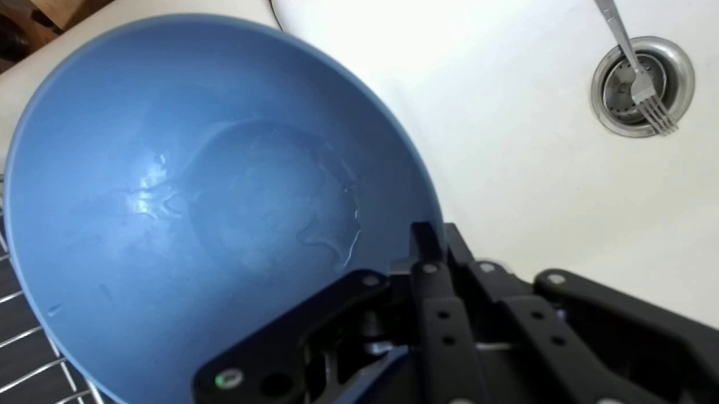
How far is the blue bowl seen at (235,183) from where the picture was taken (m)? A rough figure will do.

0.22 m or so.

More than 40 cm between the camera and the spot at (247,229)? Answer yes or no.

no

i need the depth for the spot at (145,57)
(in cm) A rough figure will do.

Roughly 16 cm from the viewpoint.

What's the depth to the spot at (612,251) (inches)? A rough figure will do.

The camera is 20 in from the spot at (612,251).

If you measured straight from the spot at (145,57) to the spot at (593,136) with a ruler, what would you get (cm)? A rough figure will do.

Approximately 49 cm.

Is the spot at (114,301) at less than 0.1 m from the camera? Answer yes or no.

no

